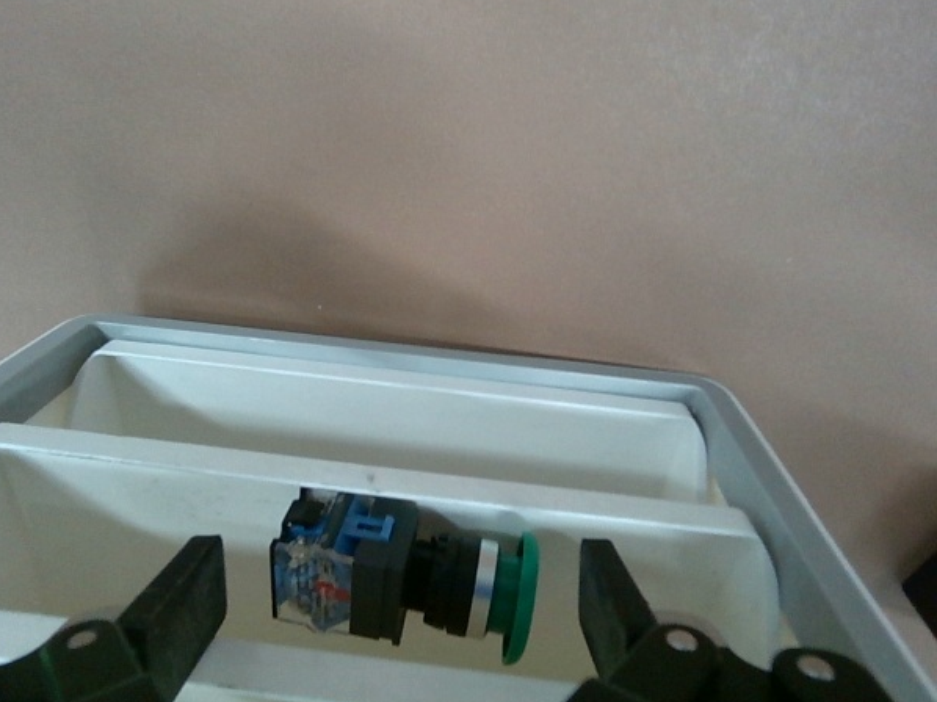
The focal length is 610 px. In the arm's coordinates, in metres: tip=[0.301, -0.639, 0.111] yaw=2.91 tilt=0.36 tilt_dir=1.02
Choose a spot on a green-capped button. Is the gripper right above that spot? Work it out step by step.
Green-capped button: pixel (403, 574)
Going straight down, the gripper lands at: (402, 573)
Error right in the image ≈ 0.000 m
Error up in the image ≈ -0.003 m
Image right, in the arm's axes = (cos(yaw), sin(yaw)) = (cos(2.91), sin(2.91)) = (-0.973, 0.230)
Image up, in the arm's axes = (-sin(yaw), cos(yaw)) = (-0.230, -0.973)
Move = error right · image right + error up · image up = 0.000 · (-0.973, 0.230) + (-0.003) · (-0.230, -0.973) = (0.001, 0.003) m
New position = tip + move = (0.301, -0.639) + (0.001, 0.003) = (0.302, -0.636) m
Length of the move = √(0.001² + 0.003²) = 0.003 m
Lined up (within 0.02 m)? 0.003 < 0.02, so yes
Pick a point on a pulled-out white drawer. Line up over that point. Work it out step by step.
Pulled-out white drawer: pixel (326, 464)
Going straight down, the gripper lands at: (402, 573)
Error right in the image ≈ -0.029 m
Error up in the image ≈ 0.011 m
Image right, in the arm's axes = (cos(yaw), sin(yaw)) = (cos(2.91), sin(2.91)) = (-0.973, 0.230)
Image up, in the arm's axes = (-sin(yaw), cos(yaw)) = (-0.230, -0.973)
Move = error right · image right + error up · image up = -0.029 · (-0.973, 0.230) + 0.011 · (-0.230, -0.973) = (0.026, -0.017) m
New position = tip + move = (0.301, -0.639) + (0.026, -0.017) = (0.327, -0.656) m
Length of the move = √(0.026² + (-0.017)²) = 0.031 m
Lined up before moving (within 0.02 m)? 0.031 ≥ 0.02, so no
